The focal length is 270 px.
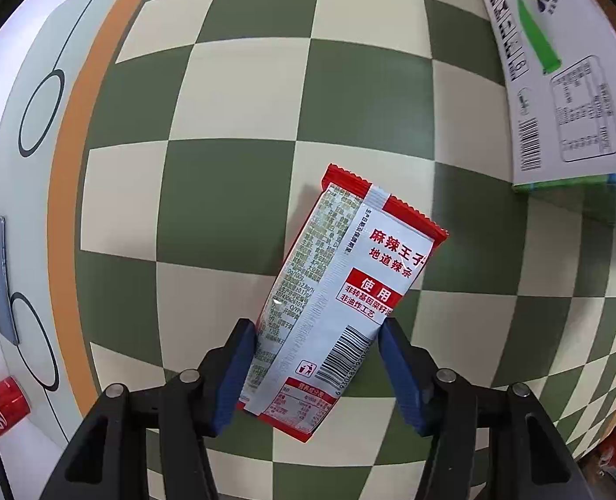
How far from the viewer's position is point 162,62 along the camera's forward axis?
0.15m

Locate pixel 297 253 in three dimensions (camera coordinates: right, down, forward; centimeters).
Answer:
(-0.5, 0.2, 11.6)

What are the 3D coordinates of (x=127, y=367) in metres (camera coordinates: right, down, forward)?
(-0.143, 0.092, 0.164)

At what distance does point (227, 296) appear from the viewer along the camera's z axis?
6.13 inches

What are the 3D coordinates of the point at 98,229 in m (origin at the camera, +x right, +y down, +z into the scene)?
(-0.157, -0.016, 0.156)

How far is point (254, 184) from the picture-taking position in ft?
0.50

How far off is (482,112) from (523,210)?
7.5cm

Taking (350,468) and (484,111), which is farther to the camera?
(350,468)

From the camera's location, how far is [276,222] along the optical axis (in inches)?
5.99

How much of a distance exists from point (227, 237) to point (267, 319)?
6.1 cm

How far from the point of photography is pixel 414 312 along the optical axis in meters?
0.15

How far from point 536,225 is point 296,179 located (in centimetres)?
17.7

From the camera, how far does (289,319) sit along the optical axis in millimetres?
114

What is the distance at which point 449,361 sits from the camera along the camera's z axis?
156mm

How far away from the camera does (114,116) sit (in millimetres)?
150

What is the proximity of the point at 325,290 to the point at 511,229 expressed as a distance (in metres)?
0.14

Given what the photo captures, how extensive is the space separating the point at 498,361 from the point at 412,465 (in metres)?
0.12

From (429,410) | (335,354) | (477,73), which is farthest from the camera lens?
(477,73)

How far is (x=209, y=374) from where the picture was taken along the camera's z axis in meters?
0.07

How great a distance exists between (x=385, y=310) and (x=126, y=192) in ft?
0.59

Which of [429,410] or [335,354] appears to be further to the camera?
[335,354]

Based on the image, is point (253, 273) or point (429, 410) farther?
point (253, 273)

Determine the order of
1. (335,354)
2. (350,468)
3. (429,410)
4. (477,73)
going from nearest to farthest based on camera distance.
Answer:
1. (429,410)
2. (335,354)
3. (477,73)
4. (350,468)
